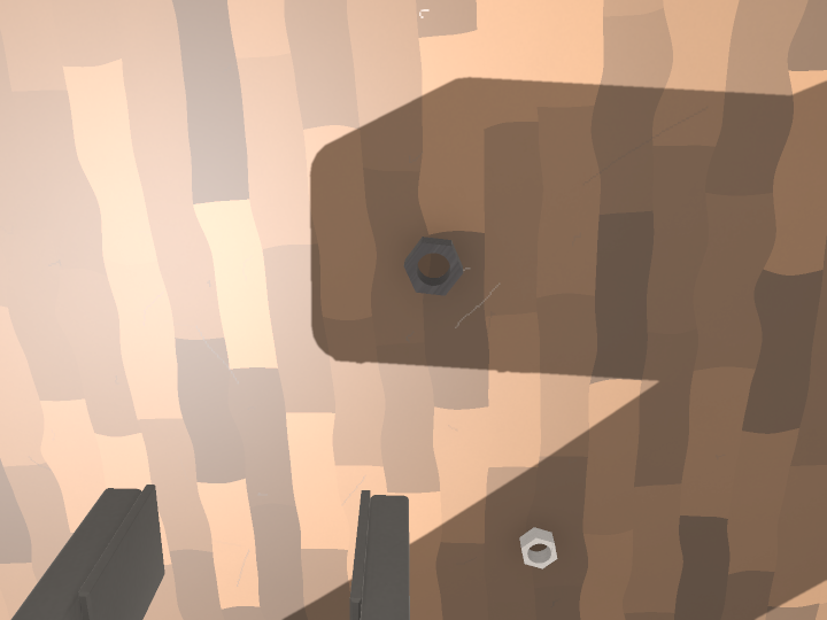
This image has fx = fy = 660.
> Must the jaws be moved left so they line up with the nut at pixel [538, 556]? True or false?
false
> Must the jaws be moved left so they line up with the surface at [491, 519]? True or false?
false
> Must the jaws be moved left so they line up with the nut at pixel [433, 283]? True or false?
false
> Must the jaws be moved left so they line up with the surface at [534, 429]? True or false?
false
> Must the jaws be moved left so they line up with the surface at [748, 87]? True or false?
false
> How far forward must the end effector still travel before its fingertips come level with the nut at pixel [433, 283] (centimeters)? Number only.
6
